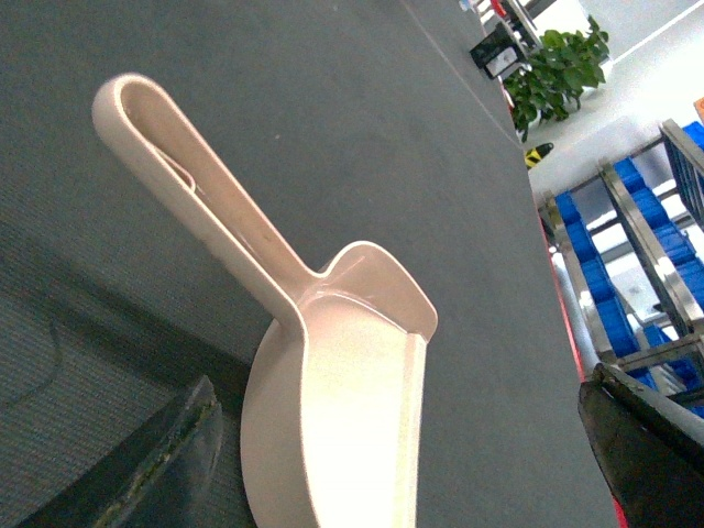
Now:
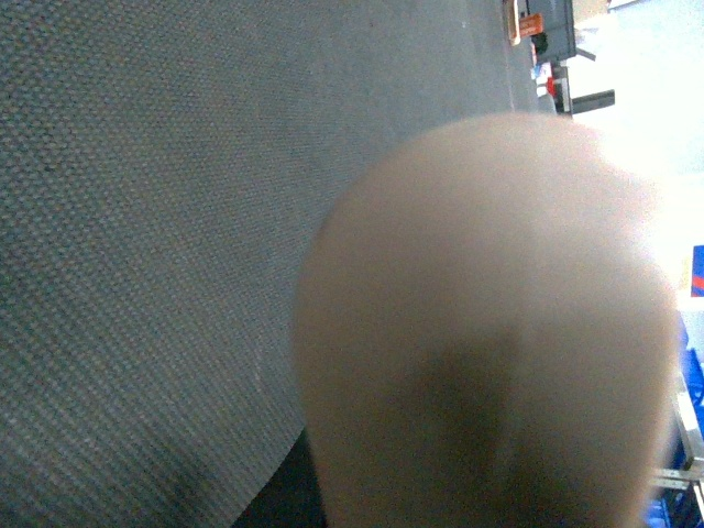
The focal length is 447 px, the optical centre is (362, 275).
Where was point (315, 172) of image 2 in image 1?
[219, 134]
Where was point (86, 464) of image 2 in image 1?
[125, 265]
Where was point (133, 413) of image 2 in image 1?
[141, 248]
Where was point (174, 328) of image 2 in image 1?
[150, 214]
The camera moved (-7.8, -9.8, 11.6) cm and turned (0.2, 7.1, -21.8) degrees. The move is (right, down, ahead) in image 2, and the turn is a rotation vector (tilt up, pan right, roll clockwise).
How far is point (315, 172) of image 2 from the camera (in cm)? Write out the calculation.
Match in image 1: (219, 134)
Lens distortion: small
Without the rotation = (219, 134) rotated by (-0.2, -7.1, 21.8) degrees = (223, 75)
Parallax in y = 75 - 172 = -97 px
Pixels from centre = 75 - 275 = -200 px
Depth = (focal length × move down - pixels from centre × move ahead) / parallax = (447 × (-9.8) - (-200) × 11.6) / (-97) = (-4380.6 - (-2320)) / (-97) = -2060.6 / (-97) = 21.2 cm
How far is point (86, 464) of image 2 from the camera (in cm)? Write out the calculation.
Match in image 1: (125, 265)
Lens distortion: small
Without the rotation = (125, 265) rotated by (-0.2, -7.1, 21.8) degrees = (73, 161)
Parallax in y = 161 - 464 = -303 px
Pixels from centre = 161 - 275 = -114 px
Depth = (focal length × move down - pixels from centre × move ahead) / parallax = (447 × (-9.8) - (-114) × 11.6) / (-303) = (-4380.6 - (-1322.4)) / (-303) = -3058.2 / (-303) = 10.1 cm
